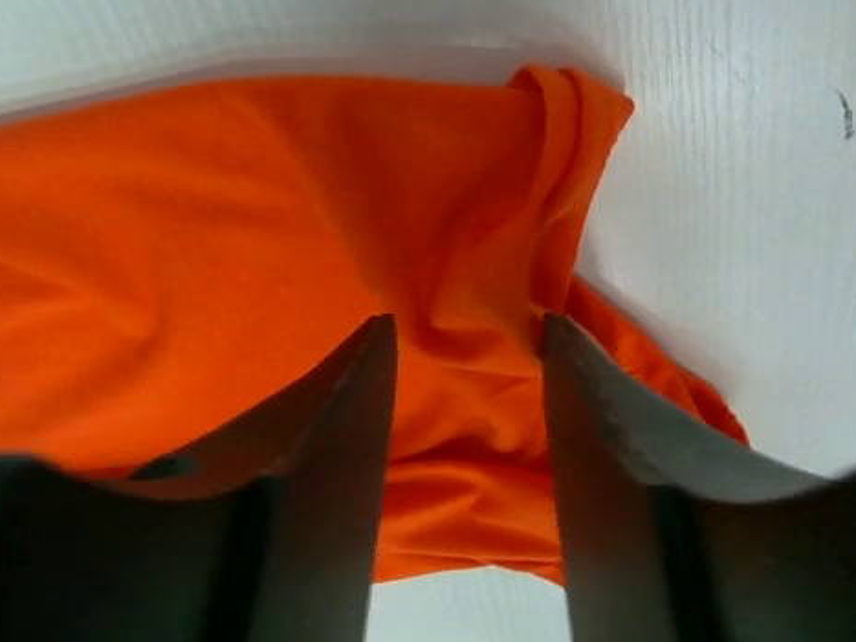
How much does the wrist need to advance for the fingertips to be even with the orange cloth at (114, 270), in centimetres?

3.8

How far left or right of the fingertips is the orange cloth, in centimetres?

left: 9.8

